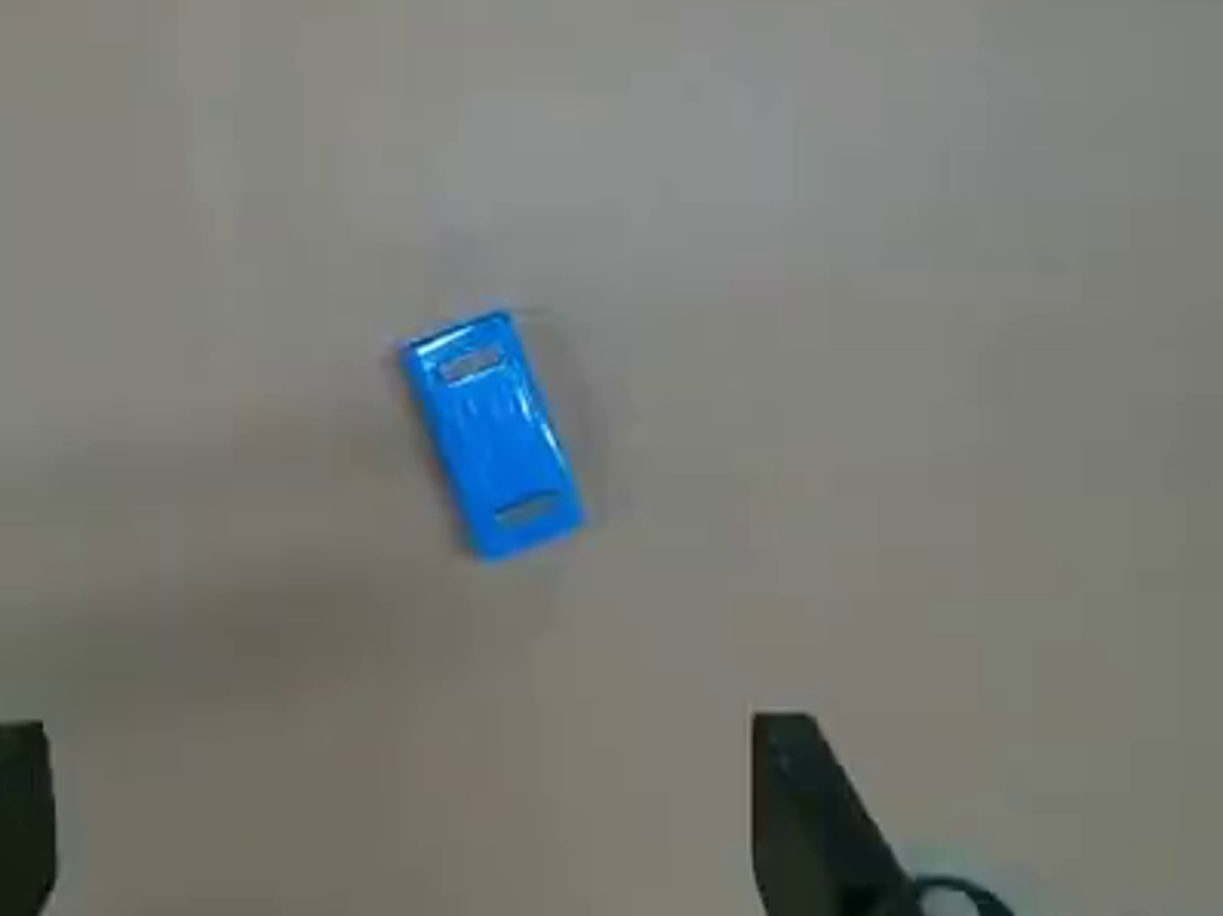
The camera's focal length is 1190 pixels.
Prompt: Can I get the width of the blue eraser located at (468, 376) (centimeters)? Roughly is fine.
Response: I'd say 5 centimeters.

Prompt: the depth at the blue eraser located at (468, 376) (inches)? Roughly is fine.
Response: Its depth is about 21 inches.

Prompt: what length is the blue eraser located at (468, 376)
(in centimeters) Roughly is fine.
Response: About 11 centimeters, I think.

